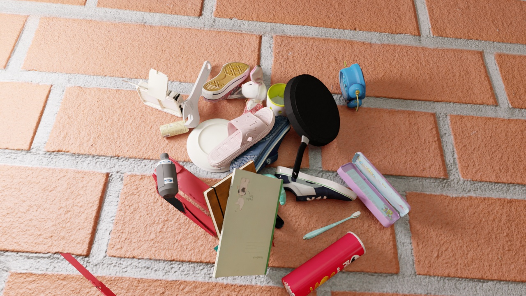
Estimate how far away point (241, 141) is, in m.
1.03
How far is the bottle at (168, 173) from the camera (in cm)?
89.1
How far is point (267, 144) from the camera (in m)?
1.05
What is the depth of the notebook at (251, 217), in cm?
92.8
